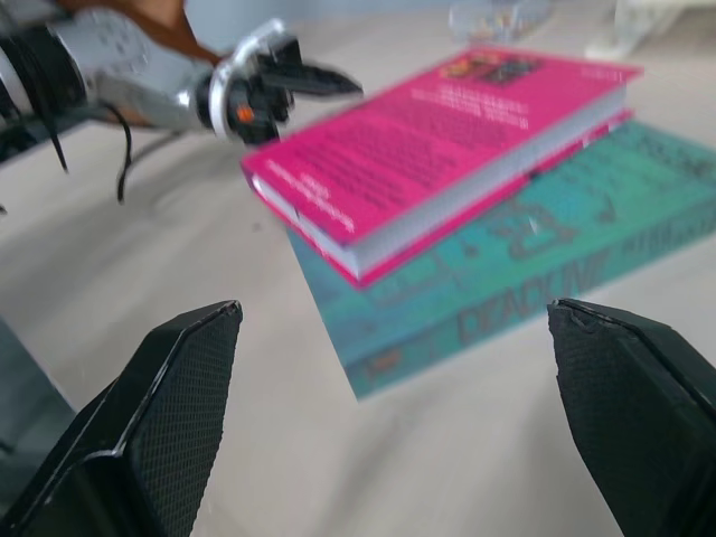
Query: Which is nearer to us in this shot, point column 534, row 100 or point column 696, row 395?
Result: point column 696, row 395
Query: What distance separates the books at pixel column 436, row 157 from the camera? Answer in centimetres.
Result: 27.1
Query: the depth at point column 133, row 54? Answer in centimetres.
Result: 35.9
